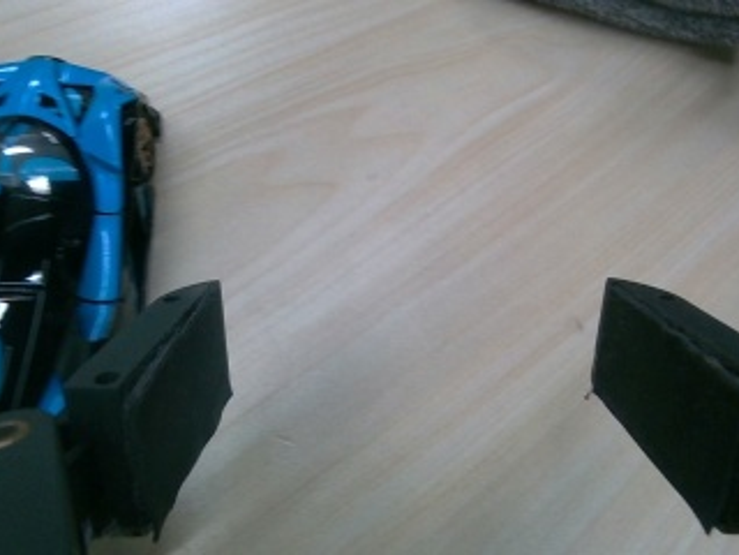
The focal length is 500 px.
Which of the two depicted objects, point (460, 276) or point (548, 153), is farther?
point (548, 153)

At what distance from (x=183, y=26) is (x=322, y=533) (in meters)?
0.184

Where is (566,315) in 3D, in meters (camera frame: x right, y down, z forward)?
(0.066, 0.013, 0.169)

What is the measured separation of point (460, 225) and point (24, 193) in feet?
0.424

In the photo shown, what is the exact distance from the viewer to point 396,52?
0.204m

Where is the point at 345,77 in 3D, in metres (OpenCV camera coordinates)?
(-0.009, -0.078, 0.194)

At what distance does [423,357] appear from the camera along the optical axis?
0.507 ft

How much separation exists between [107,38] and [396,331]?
151 millimetres

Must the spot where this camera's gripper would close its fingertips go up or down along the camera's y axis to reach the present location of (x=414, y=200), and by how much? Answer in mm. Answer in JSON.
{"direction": "up", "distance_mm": 35}

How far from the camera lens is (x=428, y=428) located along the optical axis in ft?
0.480

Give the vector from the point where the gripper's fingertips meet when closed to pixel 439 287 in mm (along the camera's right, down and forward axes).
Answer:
(15, -4, 51)

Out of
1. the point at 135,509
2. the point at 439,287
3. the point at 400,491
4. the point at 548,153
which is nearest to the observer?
the point at 135,509

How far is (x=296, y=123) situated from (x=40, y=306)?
0.343 ft

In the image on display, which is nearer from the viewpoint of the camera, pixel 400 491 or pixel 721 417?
pixel 721 417

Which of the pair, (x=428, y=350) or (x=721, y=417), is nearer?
(x=721, y=417)

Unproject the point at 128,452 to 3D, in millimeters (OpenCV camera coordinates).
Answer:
(-30, 22, 62)

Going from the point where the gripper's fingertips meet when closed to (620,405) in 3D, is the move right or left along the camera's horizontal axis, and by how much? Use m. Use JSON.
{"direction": "right", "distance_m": 0.036}

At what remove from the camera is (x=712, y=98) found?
22.5cm

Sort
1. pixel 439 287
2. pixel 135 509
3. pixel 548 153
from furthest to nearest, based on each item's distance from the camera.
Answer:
pixel 548 153
pixel 439 287
pixel 135 509

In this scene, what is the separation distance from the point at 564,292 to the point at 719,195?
8.9cm

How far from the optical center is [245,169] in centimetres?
17.1

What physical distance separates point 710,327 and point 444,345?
8.8cm

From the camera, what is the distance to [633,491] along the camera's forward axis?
0.489 feet

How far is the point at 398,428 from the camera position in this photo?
145 millimetres

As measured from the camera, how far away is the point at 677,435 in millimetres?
75

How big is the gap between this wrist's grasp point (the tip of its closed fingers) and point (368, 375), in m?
0.043

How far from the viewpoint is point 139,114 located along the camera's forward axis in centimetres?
14.9
